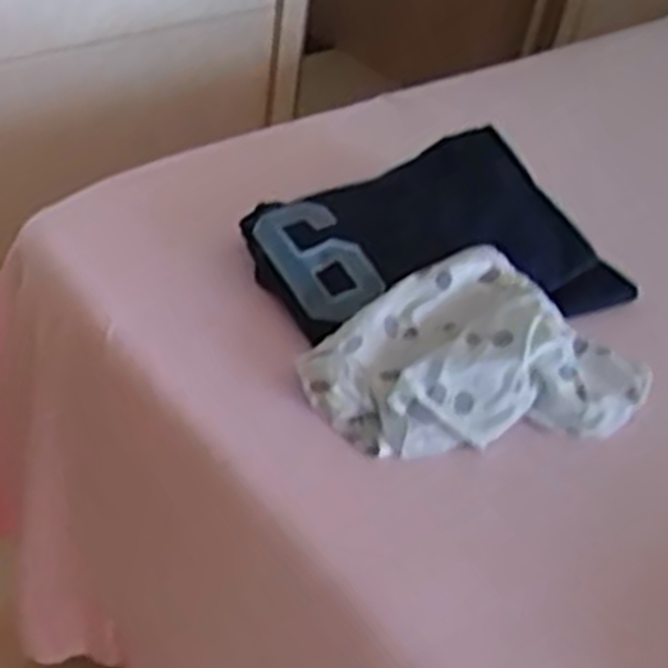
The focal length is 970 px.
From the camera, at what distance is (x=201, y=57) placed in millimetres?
1355

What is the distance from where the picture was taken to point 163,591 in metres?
0.75

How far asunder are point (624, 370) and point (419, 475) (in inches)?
6.85

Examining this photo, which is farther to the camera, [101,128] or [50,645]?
[101,128]

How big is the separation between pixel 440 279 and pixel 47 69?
746 mm

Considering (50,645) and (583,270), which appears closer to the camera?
(583,270)

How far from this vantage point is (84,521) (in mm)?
784

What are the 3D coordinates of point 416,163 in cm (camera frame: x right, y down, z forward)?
(6.4, -13.5, 83.0)

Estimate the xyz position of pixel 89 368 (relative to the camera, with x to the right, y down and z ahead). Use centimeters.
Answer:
(-18.2, 2.6, 71.2)

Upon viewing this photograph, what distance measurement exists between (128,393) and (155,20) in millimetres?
732

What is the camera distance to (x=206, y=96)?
137.0cm

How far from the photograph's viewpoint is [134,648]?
0.82m

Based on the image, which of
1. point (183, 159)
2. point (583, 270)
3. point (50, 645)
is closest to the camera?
point (583, 270)

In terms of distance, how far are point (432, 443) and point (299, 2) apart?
0.96 metres

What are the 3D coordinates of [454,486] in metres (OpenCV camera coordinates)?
(0.076, 0.098, 0.624)

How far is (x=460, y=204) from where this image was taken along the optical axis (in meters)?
0.80

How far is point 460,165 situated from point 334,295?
18.6 centimetres

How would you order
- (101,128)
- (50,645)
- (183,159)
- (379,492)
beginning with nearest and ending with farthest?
(379,492)
(50,645)
(183,159)
(101,128)

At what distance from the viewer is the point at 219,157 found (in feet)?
3.36

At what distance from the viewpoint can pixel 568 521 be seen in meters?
0.64

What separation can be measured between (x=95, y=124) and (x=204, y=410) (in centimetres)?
74.9

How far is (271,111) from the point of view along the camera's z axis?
57.01 inches
